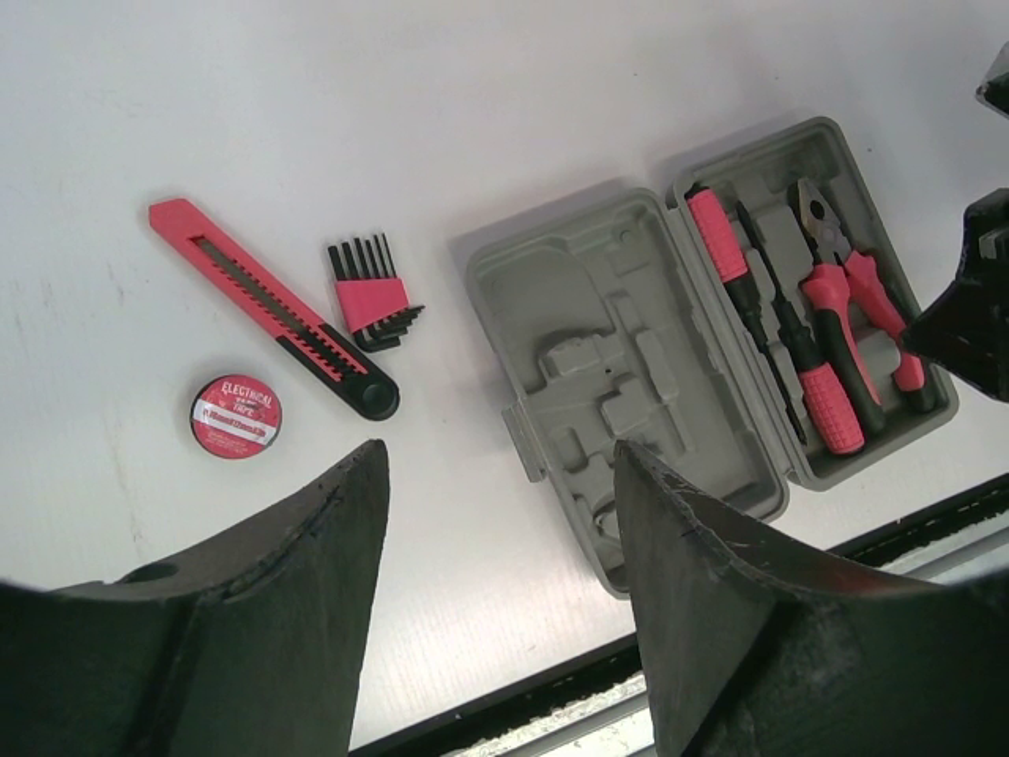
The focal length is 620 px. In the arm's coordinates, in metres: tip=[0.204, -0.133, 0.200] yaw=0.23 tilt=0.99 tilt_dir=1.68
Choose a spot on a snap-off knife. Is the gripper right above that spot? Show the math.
Snap-off knife: at (268, 308)
Spot straight below the gripper: (442, 447)
Gap right in the image ≈ -0.089 m
Gap up in the image ≈ 0.071 m
Image right, in the arm's axes = (cos(yaw), sin(yaw)) = (cos(0.23), sin(0.23)) = (0.974, 0.228)
Image up, in the arm's axes = (-sin(yaw), cos(yaw)) = (-0.228, 0.974)
Move = gap right × image right + gap up × image up = -0.089 × (0.974, 0.228) + 0.071 × (-0.228, 0.974) = (-0.103, 0.049) m
Goal = tip + move = (0.204, -0.133) + (-0.103, 0.049) = (0.101, -0.084) m
Length of the move = √((-0.103)² + 0.049²) = 0.114 m
Lined up (within 0.02 m)? 0.114 ≥ 0.02, so no
